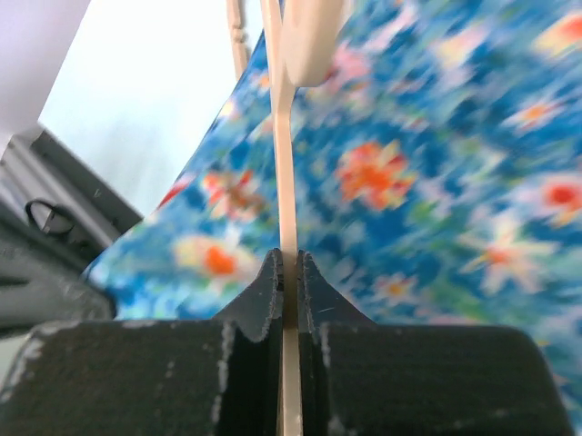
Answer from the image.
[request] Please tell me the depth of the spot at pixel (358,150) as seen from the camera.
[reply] 0.218m
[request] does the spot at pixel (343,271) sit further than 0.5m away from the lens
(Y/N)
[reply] N
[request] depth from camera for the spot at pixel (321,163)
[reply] 0.222m
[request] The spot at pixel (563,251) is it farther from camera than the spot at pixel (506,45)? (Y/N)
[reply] N
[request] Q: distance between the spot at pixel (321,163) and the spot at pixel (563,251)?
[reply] 0.133m
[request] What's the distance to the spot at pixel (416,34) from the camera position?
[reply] 0.217m
